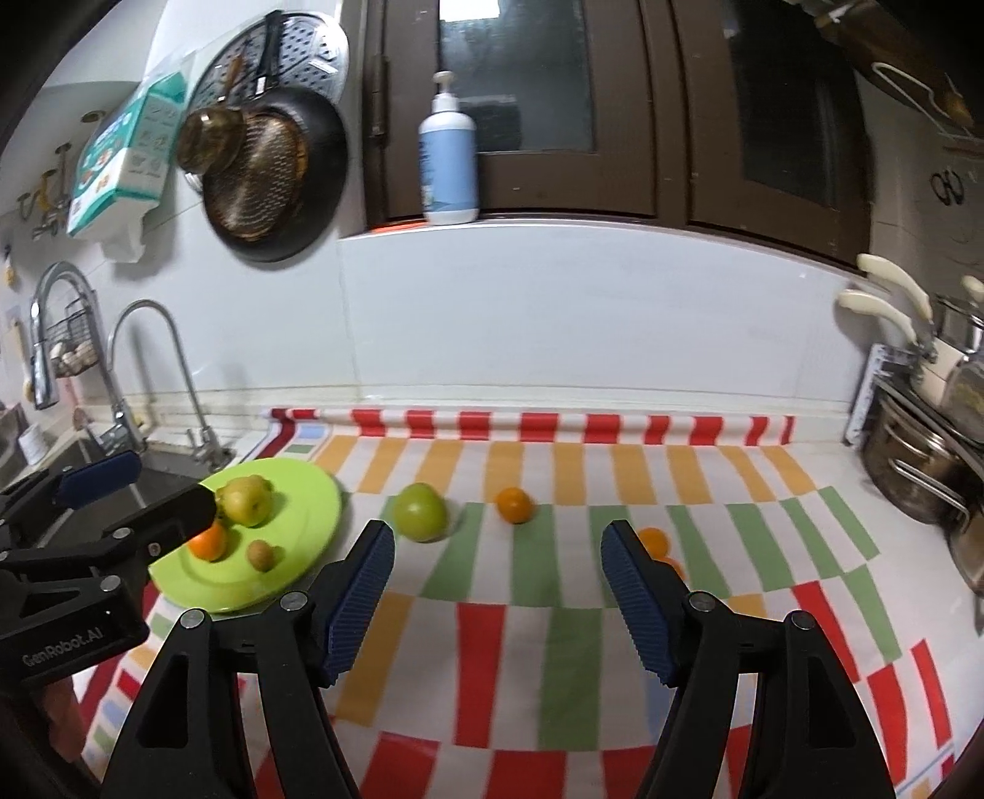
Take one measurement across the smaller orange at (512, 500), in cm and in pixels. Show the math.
True size ≈ 3.4 cm
Opposite edges: (506, 488), (523, 522)
Apparent size = √((523 − 506)² + (522 − 488)²) = 38 px
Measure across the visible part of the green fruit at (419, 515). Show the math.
True size ≈ 4.8 cm
Opposite edges: (409, 485), (428, 540)
Apparent size = √((428 − 409)² + (540 − 485)²) = 58 px
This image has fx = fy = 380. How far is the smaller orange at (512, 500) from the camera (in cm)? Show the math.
Depth = focal length × true size ÷ apparent size = 380 × 3.4 ÷ 38 = 34.0 cm
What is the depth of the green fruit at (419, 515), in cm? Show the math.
Depth = focal length × true size ÷ apparent size = 380 × 4.8 ÷ 58 = 31.4 cm
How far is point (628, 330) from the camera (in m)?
0.40
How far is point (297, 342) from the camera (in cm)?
44.1
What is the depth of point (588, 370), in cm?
42.5
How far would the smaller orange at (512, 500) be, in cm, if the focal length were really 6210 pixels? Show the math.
Depth = focal length × true size ÷ apparent size = 6210 × 3.4 ÷ 38 = 555.6 cm
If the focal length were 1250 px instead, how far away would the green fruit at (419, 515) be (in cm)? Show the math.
Depth = focal length × true size ÷ apparent size = 1250 × 4.8 ÷ 58 = 103.4 cm
